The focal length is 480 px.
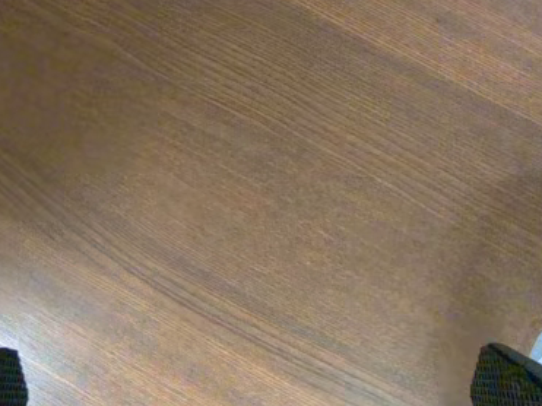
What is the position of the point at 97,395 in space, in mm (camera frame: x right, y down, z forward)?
(-149, 164, 397)

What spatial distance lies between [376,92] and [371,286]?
0.161m

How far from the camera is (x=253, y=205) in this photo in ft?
1.311

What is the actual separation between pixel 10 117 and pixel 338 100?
29.0cm

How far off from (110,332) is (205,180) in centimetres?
15.3

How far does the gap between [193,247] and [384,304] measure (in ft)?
0.541

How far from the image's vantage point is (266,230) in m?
0.398

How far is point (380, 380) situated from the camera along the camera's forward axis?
1.269ft

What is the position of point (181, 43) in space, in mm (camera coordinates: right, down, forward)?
(-78, -139, 411)

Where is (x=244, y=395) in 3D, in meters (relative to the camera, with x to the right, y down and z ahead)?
(-0.022, 0.159, 0.391)

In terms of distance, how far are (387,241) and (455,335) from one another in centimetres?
9.2

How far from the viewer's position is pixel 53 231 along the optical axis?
1.335 feet

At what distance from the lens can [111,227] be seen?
405 mm

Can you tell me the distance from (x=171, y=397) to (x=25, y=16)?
36.2 cm

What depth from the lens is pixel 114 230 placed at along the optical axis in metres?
0.404

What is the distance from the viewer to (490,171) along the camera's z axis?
392 millimetres

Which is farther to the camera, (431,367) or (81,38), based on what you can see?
(81,38)

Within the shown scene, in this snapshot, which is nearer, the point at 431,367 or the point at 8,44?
the point at 431,367

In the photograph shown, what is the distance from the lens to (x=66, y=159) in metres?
0.410

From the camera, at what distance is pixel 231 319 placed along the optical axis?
395 mm
